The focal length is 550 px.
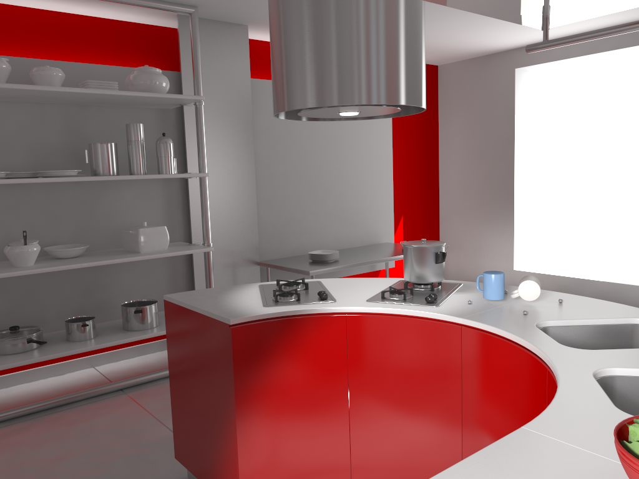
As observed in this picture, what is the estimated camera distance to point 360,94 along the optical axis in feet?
6.67

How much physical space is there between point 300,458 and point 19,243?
6.98ft

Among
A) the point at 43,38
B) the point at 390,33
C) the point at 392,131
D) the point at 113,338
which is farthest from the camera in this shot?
the point at 392,131

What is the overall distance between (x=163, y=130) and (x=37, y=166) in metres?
0.91

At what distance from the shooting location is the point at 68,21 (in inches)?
155

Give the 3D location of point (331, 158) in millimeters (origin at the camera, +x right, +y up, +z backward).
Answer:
(113, 758, -5154)

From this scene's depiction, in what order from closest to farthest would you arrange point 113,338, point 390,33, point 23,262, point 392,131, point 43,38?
point 390,33 → point 23,262 → point 113,338 → point 43,38 → point 392,131

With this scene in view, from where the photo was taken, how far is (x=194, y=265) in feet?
14.1

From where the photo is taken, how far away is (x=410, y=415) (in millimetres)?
2137

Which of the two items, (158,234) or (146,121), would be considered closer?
(158,234)

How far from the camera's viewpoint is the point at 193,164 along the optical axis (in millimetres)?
4222

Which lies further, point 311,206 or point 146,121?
point 311,206

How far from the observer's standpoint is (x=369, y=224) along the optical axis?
217 inches

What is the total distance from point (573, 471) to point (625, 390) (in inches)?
23.1

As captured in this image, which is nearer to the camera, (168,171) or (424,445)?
(424,445)

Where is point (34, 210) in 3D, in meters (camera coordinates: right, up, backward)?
(-1.87, 0.19, -3.62)

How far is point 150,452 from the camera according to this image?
286cm

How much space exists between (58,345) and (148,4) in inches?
89.1

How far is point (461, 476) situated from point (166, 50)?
13.8ft

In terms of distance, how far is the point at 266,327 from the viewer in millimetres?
2123

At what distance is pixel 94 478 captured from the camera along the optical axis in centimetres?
264

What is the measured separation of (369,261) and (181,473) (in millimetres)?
2329

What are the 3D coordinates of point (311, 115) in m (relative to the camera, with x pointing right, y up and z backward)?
(-0.03, 0.54, -2.39)
